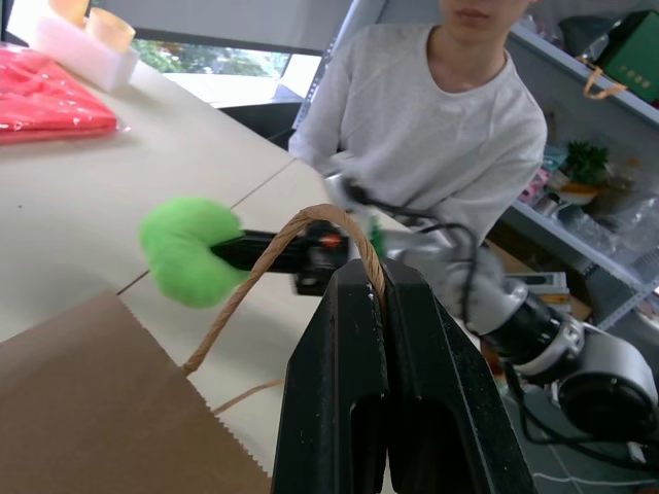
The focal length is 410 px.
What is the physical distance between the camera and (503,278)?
343mm

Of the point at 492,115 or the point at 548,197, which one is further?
the point at 548,197

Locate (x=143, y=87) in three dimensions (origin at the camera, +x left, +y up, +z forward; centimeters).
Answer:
(29.7, 25.5, 64.3)

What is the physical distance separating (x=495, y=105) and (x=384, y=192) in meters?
0.259

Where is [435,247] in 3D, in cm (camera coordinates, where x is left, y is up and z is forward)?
(-8.7, 0.0, 33.4)

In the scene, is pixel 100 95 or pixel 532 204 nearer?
pixel 100 95

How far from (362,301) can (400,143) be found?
75.8cm

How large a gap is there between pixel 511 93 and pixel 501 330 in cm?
54.2

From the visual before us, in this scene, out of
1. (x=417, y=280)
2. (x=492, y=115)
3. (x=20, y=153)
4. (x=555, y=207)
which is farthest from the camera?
(x=555, y=207)

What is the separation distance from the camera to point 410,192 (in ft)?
2.706

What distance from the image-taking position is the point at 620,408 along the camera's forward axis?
1.027 feet

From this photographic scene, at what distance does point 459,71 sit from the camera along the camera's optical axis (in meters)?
0.714

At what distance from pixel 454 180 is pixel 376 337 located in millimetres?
774

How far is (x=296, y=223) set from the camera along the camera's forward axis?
0.117 metres

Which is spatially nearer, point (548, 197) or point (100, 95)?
point (100, 95)

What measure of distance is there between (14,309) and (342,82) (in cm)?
67.8

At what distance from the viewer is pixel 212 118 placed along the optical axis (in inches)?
26.88

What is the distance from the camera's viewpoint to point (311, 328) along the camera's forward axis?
0.073 meters

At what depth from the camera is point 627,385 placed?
309 mm

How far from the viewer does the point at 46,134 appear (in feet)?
1.431

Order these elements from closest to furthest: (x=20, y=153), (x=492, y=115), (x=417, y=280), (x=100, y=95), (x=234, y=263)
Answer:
(x=417, y=280), (x=234, y=263), (x=20, y=153), (x=100, y=95), (x=492, y=115)

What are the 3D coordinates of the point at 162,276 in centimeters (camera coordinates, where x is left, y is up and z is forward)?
(11.0, -1.9, 26.7)

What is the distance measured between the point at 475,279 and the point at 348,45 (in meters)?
0.626
